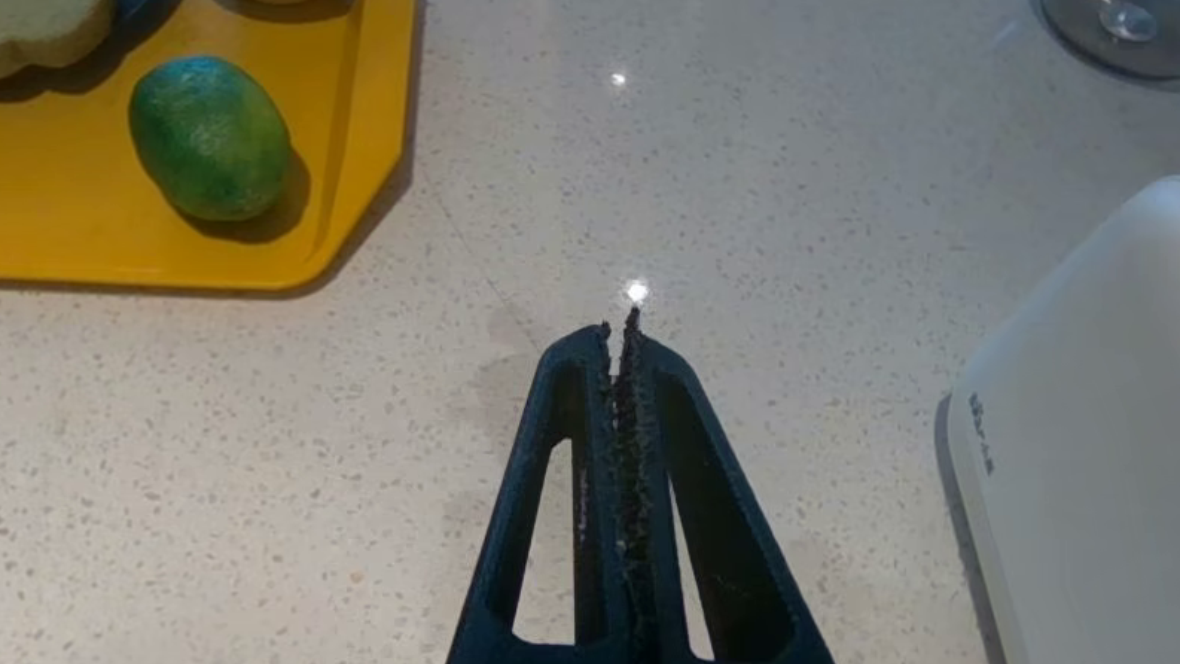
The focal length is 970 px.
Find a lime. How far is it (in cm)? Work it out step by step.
Position in the image: (206, 119)
Edges: (171, 61), (249, 216)
Size in pixels = sqrt((249 - 171)^2 + (216 - 61)^2) = 174 px
Actual size ≈ 7.0 cm
Distance from the camera = focal length * actual size / size in pixels = 970 * 7.0 / 174 = 39.0 cm
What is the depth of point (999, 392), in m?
0.341
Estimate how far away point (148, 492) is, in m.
0.366
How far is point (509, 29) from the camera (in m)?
0.501
